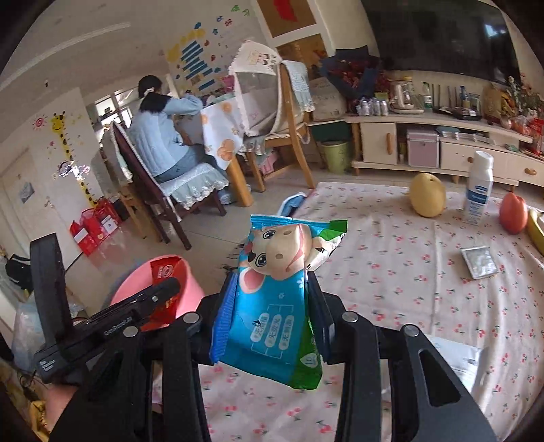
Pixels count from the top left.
(1) Quick one: depth of the person at x=160, y=136, in mm?
Solution: 1053 mm
(2) Does the blue cartoon wipes packet at x=272, y=306 appear closer to the camera than the pink bin at x=190, y=286 in this picture?
Solution: yes
(3) Distance of the yellow pear at x=427, y=199 from camera < 200 mm?
Solution: no
